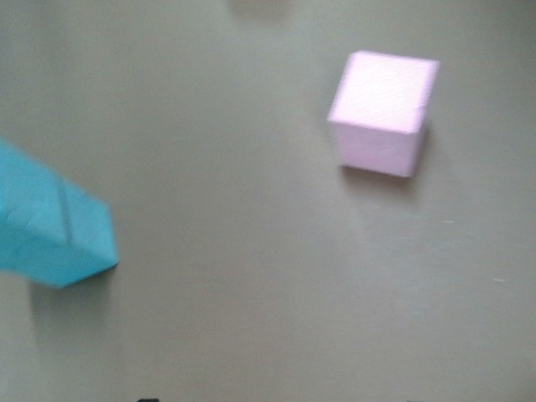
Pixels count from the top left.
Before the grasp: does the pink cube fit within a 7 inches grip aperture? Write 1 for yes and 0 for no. 1
